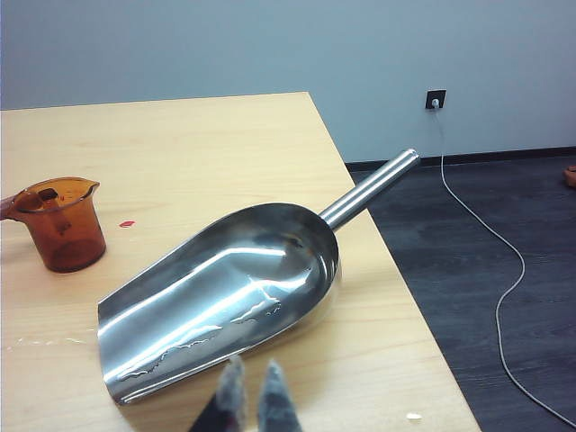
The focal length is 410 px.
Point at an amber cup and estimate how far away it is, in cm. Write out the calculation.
Pixel: (57, 231)
Endpoints: (47, 180), (57, 271)
Size in the image = √((57 - 47)² + (271 - 180)²) = 92 px
Actual size ≈ 7.9 cm
Distance = focal length · actual size / size in the image = 410 · 7.9 / 92 = 35.2 cm
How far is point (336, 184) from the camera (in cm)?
45.9
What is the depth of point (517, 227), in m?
1.659
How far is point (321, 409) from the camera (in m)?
0.239
